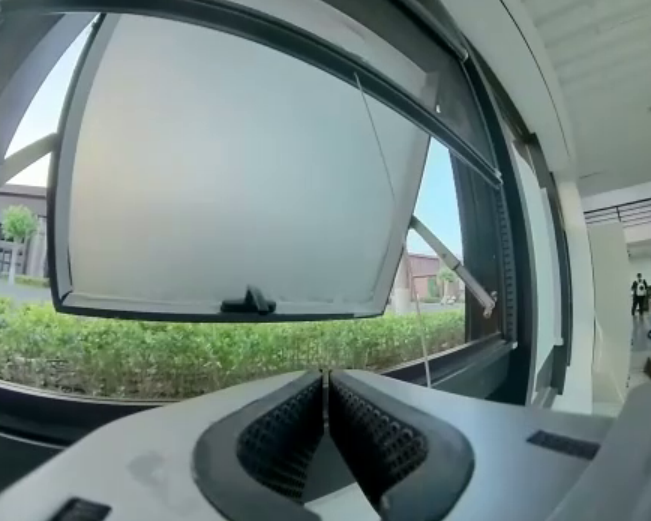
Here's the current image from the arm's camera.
Along the camera's viewing axis, the hedge at [198, 349] is 38.1 inches out.
Measured from the camera, pixel [357, 289] is 24.5 inches away.
The range from the camera to pixel [218, 367] is 37.7 inches.
Pixel [141, 147] has a depth from the camera of 12.1 inches.
Relative to the camera, pixel [477, 392] sits at a depth of 11.2 inches.
The depth at pixel [129, 304] is 14.0 inches.
